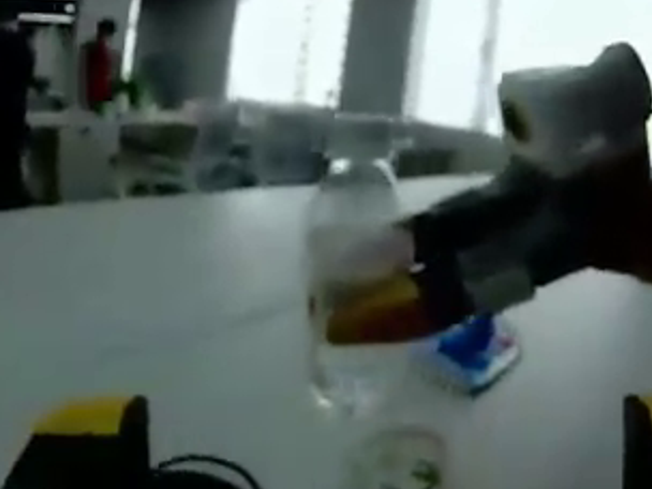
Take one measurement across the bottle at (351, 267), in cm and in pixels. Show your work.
Real size ≈ 4.5 cm
Opposite edges: (307, 267), (397, 267)
Apparent size = 397 - 307 = 90 px
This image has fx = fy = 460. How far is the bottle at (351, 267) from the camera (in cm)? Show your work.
Distance = focal length × real size / apparent size = 460 × 4.5 / 90 = 23.0 cm
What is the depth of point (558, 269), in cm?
20.9
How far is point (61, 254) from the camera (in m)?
0.59
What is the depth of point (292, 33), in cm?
378.8
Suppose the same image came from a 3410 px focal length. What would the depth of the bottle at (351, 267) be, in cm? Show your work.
Distance = focal length × real size / apparent size = 3410 × 4.5 / 90 = 170.5 cm
